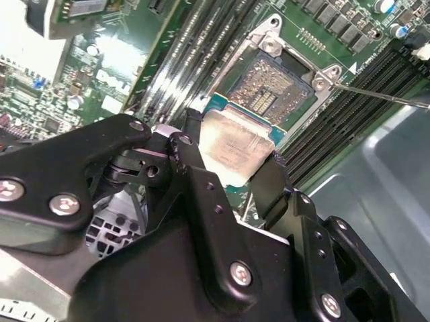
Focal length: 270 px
pixel 135,237 depth beyond the cpu near 235,143 (centimetres)	15.5
pixel 66,87 camera distance (centimetres)	20.1
pixel 300,205 vs the thin metal locking lever near 380,96 farther	thin metal locking lever near 380,96
depth order pixel 368,176 vs pixel 40,172 - farther	pixel 368,176
est. distance the cpu near 235,143 to pixel 360,290 (centimetres)	8.5
